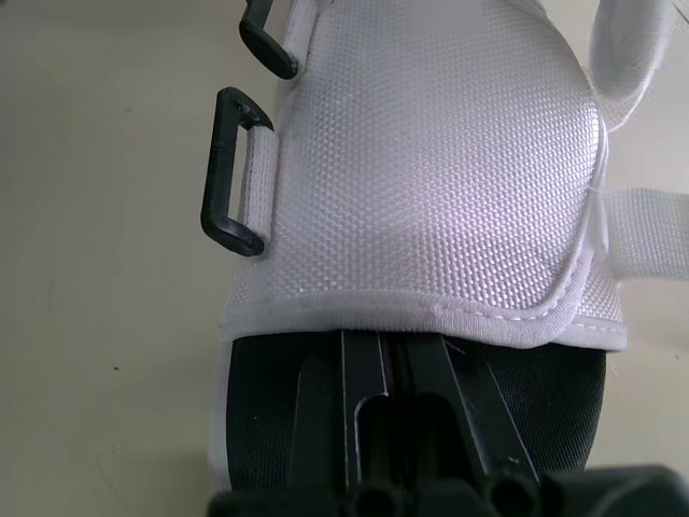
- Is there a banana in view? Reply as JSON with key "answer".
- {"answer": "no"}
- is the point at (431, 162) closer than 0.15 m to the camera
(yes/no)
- Yes.
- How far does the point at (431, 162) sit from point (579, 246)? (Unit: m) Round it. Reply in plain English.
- 0.04 m or so.
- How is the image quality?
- Somewhat soft and grainy, with dim lighting
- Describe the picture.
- A white woven fabric item with straps and black plastic loops lies on a plain pale surface, with black gripper jaws in front of it.
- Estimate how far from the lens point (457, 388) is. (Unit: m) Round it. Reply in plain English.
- Approximately 0.06 m.
